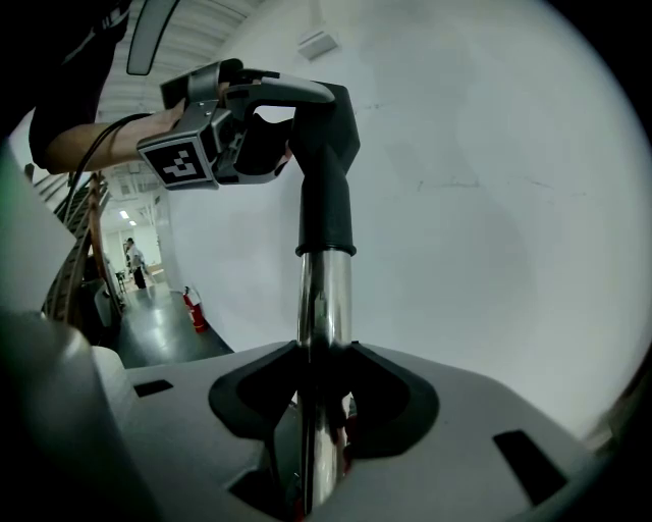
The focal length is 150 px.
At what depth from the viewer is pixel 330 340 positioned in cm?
9.0

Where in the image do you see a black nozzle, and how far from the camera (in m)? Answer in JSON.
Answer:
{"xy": [327, 153], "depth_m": 0.103}

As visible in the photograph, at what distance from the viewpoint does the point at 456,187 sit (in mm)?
166

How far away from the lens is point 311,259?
0.327ft

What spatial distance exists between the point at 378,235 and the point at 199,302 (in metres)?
1.555

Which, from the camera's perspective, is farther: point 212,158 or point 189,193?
point 189,193

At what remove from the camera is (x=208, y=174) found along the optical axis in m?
0.099

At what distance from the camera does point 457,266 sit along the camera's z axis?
0.187 m

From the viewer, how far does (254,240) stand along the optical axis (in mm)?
438

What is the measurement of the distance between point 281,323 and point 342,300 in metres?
0.415

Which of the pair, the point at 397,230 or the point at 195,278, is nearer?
the point at 397,230

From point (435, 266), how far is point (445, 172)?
141 millimetres

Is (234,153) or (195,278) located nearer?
(234,153)

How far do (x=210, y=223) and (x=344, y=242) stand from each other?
0.795m

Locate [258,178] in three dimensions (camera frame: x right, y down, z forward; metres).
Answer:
(-0.071, -0.087, 0.142)

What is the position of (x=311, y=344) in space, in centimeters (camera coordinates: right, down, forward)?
(-0.9, 5.3, 9.1)

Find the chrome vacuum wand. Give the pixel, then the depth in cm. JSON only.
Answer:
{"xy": [324, 305], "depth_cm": 9.4}

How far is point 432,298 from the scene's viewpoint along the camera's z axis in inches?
8.49

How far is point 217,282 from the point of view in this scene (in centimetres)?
71.3
